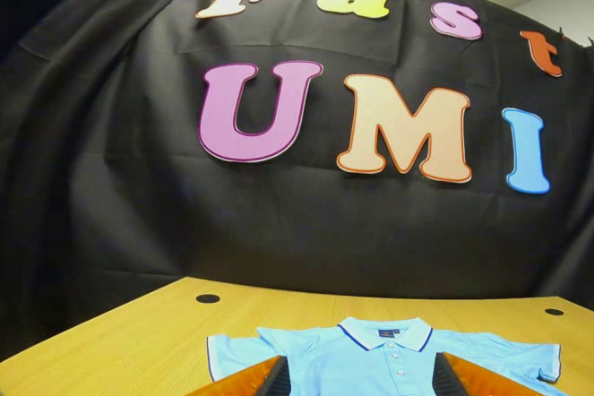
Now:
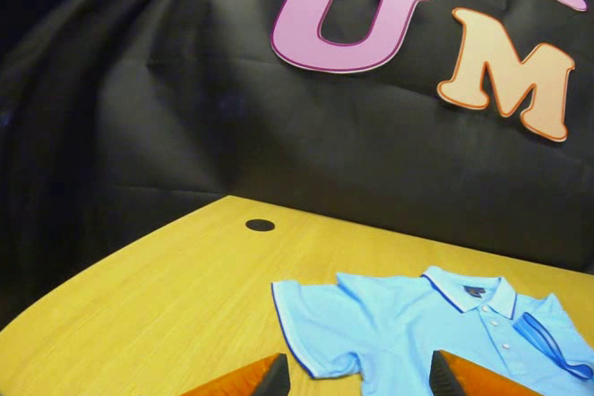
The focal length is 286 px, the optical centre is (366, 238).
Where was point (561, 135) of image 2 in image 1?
[465, 176]
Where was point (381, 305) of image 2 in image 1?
[294, 350]
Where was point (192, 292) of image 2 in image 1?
[149, 346]
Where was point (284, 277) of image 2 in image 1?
[218, 333]
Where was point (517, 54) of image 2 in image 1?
[408, 107]
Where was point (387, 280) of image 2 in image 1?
[303, 332]
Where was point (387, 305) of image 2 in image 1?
[299, 350]
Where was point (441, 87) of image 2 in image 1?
[340, 159]
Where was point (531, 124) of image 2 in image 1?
[432, 174]
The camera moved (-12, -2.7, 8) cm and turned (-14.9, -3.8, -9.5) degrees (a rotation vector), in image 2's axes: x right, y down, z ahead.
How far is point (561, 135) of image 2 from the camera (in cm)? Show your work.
In image 1: (465, 176)
Lens distortion: too large to triangulate
Depth ≈ 50.6 cm
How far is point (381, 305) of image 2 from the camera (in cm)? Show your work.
In image 1: (294, 350)
Lens distortion: too large to triangulate
Depth ≈ 33.9 cm
